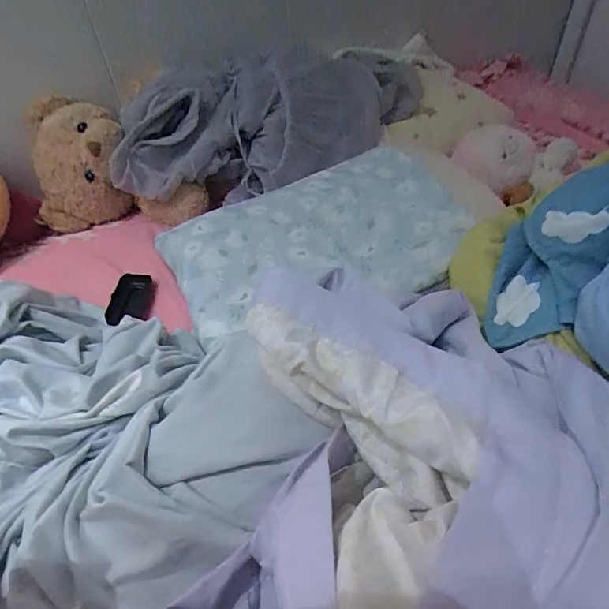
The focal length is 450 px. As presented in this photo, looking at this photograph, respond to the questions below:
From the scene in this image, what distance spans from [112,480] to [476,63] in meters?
1.345

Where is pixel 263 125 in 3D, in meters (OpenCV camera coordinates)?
(-0.071, -0.315, 0.797)

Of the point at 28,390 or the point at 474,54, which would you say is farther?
the point at 474,54

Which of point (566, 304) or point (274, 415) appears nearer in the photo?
point (274, 415)

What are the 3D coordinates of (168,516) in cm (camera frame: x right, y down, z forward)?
(-10.6, 16.6, 35.4)

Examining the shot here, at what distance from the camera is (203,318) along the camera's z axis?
0.569 m

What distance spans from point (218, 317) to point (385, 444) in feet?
0.871

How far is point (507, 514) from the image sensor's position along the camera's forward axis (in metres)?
0.224

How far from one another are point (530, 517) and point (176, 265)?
581 millimetres

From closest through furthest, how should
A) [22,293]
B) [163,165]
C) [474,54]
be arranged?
[22,293] < [163,165] < [474,54]

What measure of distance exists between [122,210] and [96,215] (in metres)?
0.060

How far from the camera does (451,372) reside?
14.59 inches

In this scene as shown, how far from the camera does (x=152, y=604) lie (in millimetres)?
331

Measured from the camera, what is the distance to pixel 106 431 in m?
0.446

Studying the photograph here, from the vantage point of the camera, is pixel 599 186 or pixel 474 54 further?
pixel 474 54

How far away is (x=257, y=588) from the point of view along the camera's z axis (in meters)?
0.347

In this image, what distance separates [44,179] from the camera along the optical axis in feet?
2.941

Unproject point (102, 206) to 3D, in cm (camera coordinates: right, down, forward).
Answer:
(-40.4, -19.6, 90.5)

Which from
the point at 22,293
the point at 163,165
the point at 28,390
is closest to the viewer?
the point at 28,390

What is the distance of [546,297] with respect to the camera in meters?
0.514

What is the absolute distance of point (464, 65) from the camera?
4.005ft

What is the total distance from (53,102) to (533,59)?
1.276 meters

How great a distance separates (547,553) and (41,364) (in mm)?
492
